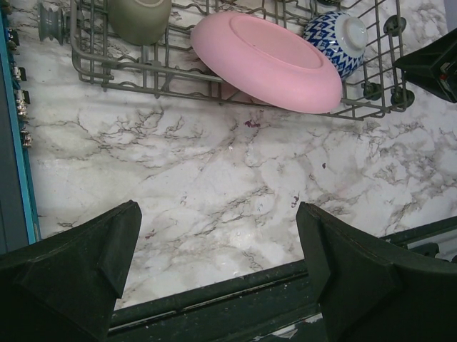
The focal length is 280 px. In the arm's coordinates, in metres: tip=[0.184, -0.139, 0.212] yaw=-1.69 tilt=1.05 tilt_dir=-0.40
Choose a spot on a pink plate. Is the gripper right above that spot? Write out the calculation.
Pink plate: at (264, 60)
Where the gripper would land: (149, 207)
Gap right in the image ≈ 0.084 m
Gap up in the image ≈ 0.145 m
Image right, in the arm's axes = (cos(yaw), sin(yaw)) = (cos(-1.69), sin(-1.69)) = (-0.119, -0.993)
Image up, in the arm's axes = (-sin(yaw), cos(yaw)) = (0.993, -0.119)
Move = gap right × image right + gap up × image up = 0.084 × (-0.119, -0.993) + 0.145 × (0.993, -0.119) = (0.134, -0.101) m
Target = tip + move = (0.184, -0.139) + (0.134, -0.101) = (0.318, -0.240) m
Length of the move = √(0.134² + (-0.101)²) = 0.168 m
Lined up (within 0.02 m)? 0.168 ≥ 0.02, so no
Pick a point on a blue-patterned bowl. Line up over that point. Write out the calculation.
Blue-patterned bowl: at (338, 33)
Where the gripper would land: (149, 207)
Gap right in the image ≈ 0.259 m
Gap up in the image ≈ 0.260 m
Image right, in the arm's axes = (cos(yaw), sin(yaw)) = (cos(-1.69), sin(-1.69)) = (-0.119, -0.993)
Image up, in the arm's axes = (-sin(yaw), cos(yaw)) = (0.993, -0.119)
Move = gap right × image right + gap up × image up = 0.259 × (-0.119, -0.993) + 0.260 × (0.993, -0.119) = (0.227, -0.288) m
Target = tip + move = (0.184, -0.139) + (0.227, -0.288) = (0.411, -0.427) m
Length of the move = √(0.227² + (-0.288)²) = 0.367 m
Lined up before the move (within 0.02 m)? 0.367 ≥ 0.02, so no
